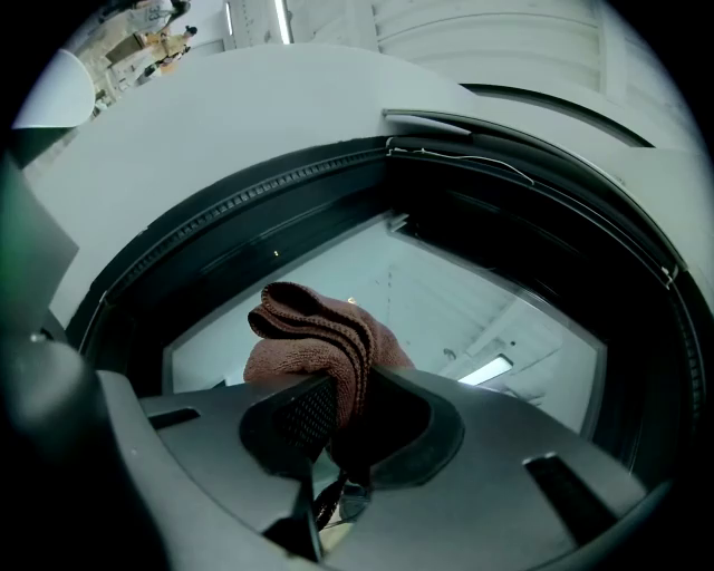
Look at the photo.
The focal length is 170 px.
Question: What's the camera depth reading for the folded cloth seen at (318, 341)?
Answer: It's 9.4cm away.

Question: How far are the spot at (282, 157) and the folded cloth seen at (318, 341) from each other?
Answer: Somewhere around 36.9cm.

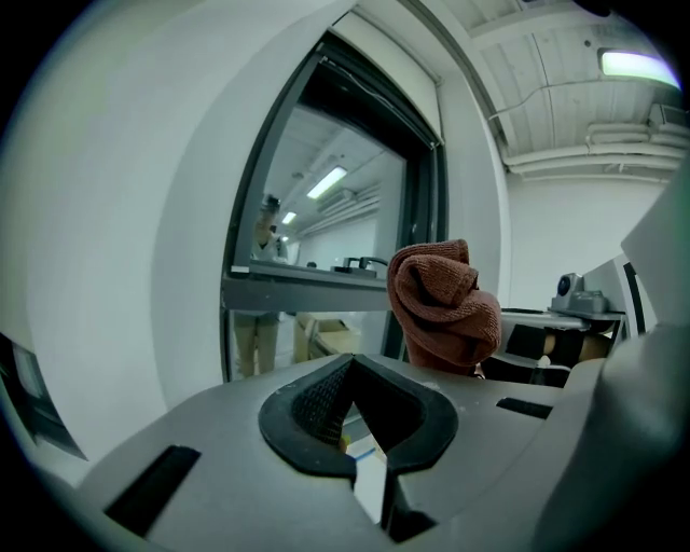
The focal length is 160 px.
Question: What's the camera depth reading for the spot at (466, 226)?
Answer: It's 59.4cm away.

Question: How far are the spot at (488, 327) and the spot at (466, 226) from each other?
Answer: Somewhere around 72.7cm.

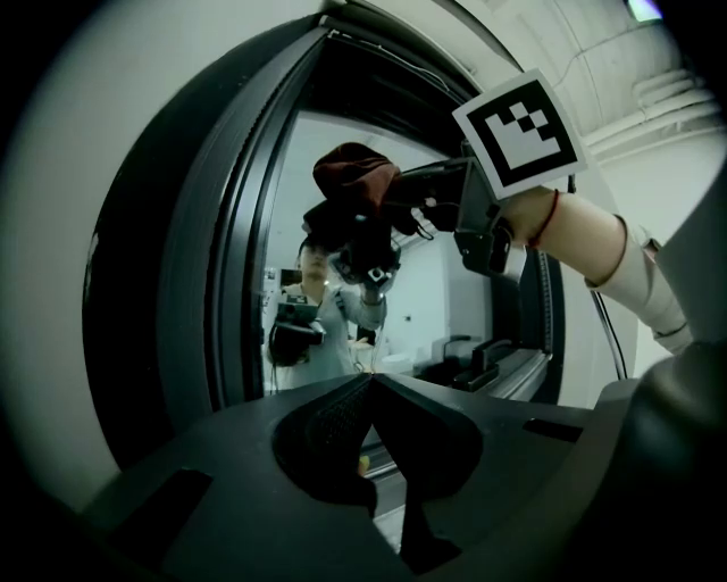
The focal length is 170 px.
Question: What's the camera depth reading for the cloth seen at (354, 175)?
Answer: It's 14.0cm away.

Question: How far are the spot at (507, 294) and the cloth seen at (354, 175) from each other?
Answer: Somewhere around 58.0cm.

